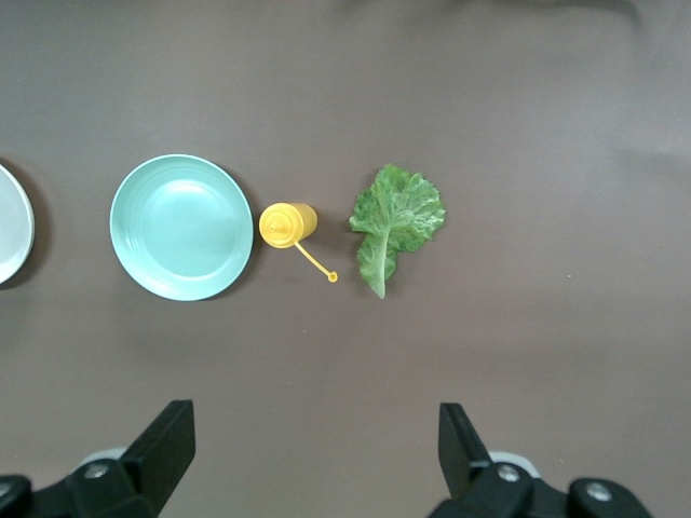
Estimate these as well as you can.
1. Not the length, the width: how wide is the plate near (180, 216) (cm)?
Around 19.5 cm.
2. From the camera's point of view, is the green lettuce leaf near (400, 210) or the yellow squeeze bottle near (286, 223) farther away?
The green lettuce leaf.
3. distance from the green lettuce leaf near (400, 210) to the plate near (180, 216) (cm)?
Around 30.4 cm.
